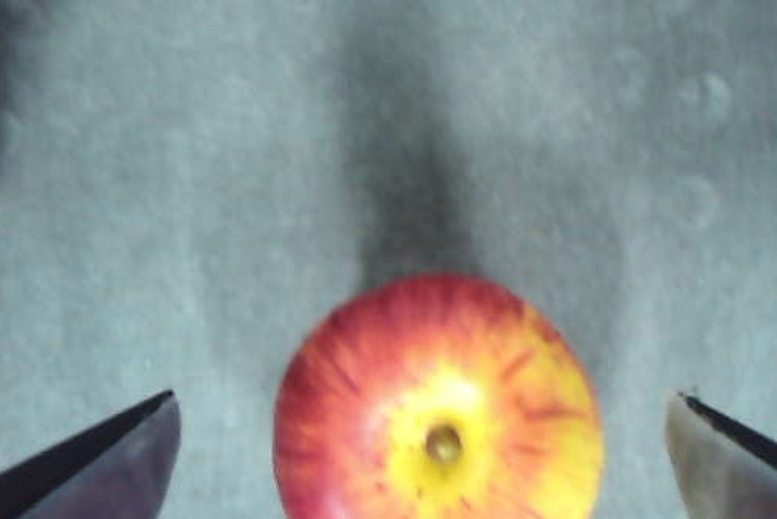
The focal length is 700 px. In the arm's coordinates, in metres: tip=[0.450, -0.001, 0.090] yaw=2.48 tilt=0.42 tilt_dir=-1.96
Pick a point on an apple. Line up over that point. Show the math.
Apple: at (437, 441)
Spot straight below the gripper: (437, 402)
Offset right in the picture ≈ 0.000 m
Offset up in the picture ≈ -0.008 m
Picture right, in the arm's axes = (cos(yaw), sin(yaw)) = (cos(2.48), sin(2.48)) = (-0.789, 0.614)
Picture up, in the arm's axes = (-sin(yaw), cos(yaw)) = (-0.614, -0.789)
Move = offset right * picture right + offset up * picture up = 0.000 * (-0.789, 0.614) + (-0.008) * (-0.614, -0.789) = (0.005, 0.006) m
Target = tip + move = (0.450, -0.001) + (0.005, 0.006) = (0.455, 0.005) m
Length of the move = sqrt(0.005^2 + 0.006^2) = 0.008 m
Already lined up (within 0.02 m)? 0.008 < 0.02, so yes
